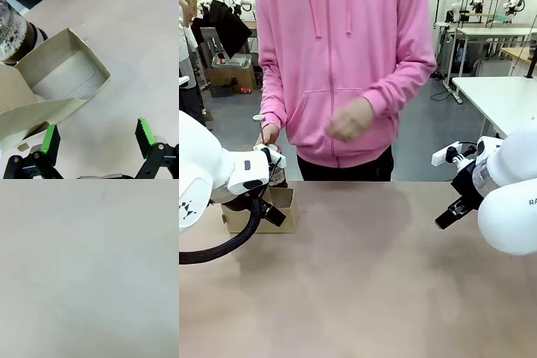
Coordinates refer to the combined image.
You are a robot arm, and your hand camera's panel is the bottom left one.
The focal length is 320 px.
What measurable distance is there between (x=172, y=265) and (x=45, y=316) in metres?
0.108

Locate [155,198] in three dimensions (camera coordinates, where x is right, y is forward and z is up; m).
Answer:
(0.054, 0.262, 0.058)

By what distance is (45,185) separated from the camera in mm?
265

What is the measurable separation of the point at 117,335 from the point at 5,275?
10.0cm

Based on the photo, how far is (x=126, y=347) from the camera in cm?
24.5

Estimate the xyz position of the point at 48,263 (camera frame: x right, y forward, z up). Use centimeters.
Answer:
(-3.2, 25.5, 0.4)

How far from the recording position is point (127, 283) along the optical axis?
25.2cm

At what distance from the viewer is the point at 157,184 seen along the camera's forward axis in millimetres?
264

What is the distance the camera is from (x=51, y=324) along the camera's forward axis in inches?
9.78

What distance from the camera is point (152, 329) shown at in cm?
24.7

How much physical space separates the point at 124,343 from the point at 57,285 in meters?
0.069

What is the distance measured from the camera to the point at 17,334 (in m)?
0.248

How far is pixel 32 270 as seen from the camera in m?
0.255

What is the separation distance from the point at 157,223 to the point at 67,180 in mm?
83

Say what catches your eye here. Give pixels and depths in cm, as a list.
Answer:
- smooth pale table (113, 224): 25.9 cm
